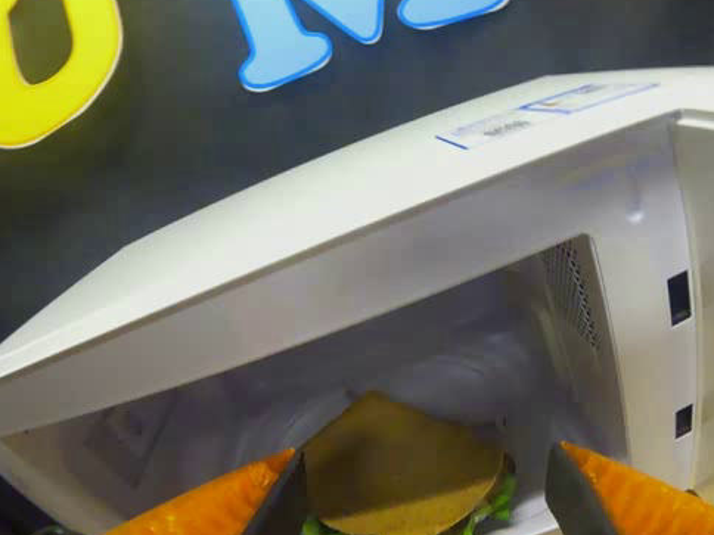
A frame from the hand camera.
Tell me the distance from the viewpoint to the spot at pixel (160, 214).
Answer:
21.3 inches
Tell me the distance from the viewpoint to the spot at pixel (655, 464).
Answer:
6.4 inches
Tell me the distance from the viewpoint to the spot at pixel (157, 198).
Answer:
21.1 inches
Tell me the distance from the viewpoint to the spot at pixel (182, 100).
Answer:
19.8 inches
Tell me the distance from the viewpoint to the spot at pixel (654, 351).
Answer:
5.4 inches
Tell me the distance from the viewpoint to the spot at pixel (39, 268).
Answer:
21.7 inches
